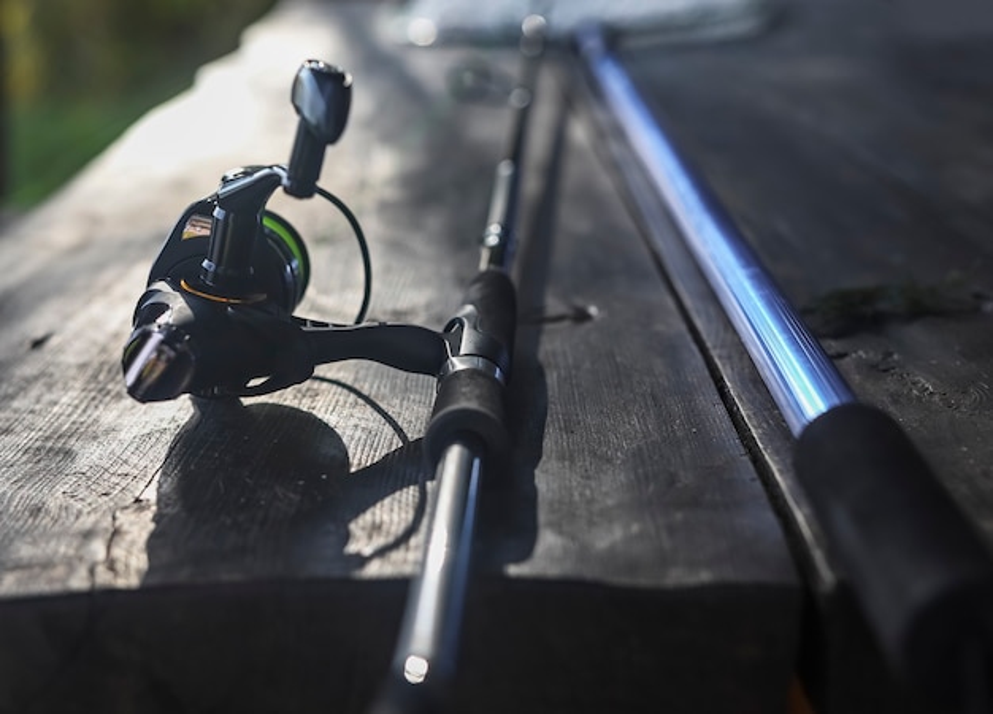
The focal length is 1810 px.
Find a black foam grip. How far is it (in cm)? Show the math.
Position in the image: (467, 413)
Edge pixels: (430, 457), (495, 378)
Apparent span = √((495 − 430)² + (457 − 378)²) = 102 px
True span ≈ 3.3 cm
Distance from the camera = focal length × true span ÷ apparent span = 1810 × 3.3 ÷ 102 = 58.6 cm
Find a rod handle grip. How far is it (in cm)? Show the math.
Position in the image: (487, 373)
Edge pixels: (437, 462), (498, 270)
Apparent span = √((498 − 437)² + (462 − 270)²) = 201 px
True span ≈ 6.9 cm
Distance from the camera = focal length × true span ÷ apparent span = 1810 × 6.9 ÷ 201 = 62.1 cm
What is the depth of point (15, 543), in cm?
58.4
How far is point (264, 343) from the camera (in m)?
0.62
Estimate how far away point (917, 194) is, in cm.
90.1
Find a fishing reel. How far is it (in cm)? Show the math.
Position in the image: (265, 283)
Edge pixels: (161, 400), (351, 80)
Apparent span = √((351 − 161)² + (400 − 80)²) = 372 px
True span ≈ 12.8 cm
Distance from the camera = focal length × true span ÷ apparent span = 1810 × 12.8 ÷ 372 = 62.3 cm
